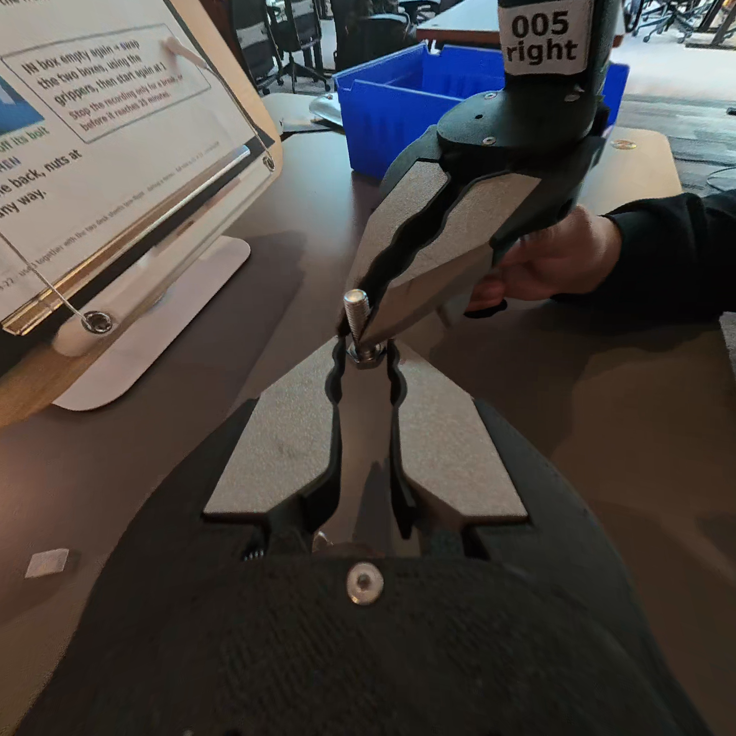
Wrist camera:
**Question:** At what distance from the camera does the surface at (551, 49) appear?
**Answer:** about 13.9 cm

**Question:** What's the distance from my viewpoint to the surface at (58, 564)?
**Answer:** about 17.0 cm

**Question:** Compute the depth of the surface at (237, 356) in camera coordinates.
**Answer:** about 25.6 cm

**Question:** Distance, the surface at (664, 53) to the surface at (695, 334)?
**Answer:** about 587.5 cm

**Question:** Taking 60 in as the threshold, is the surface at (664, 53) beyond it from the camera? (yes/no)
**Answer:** yes

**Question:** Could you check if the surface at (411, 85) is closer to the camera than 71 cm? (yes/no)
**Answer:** yes

